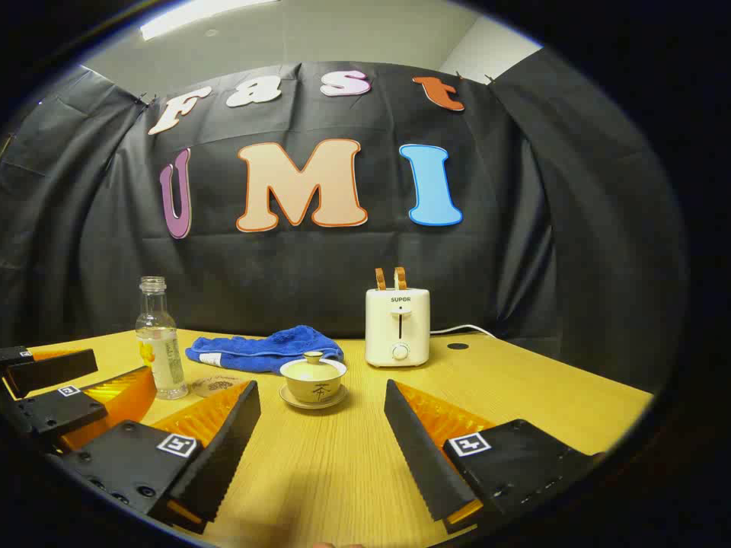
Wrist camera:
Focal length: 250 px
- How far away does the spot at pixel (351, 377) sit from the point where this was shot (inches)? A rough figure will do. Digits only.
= 16
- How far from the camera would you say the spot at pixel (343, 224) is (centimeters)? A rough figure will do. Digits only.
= 65
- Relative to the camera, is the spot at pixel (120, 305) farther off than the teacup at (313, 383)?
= yep
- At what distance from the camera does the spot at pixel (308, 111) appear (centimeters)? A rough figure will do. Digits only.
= 64
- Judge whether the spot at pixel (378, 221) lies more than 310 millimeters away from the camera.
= yep
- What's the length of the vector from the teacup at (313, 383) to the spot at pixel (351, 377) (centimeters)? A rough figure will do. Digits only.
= 16
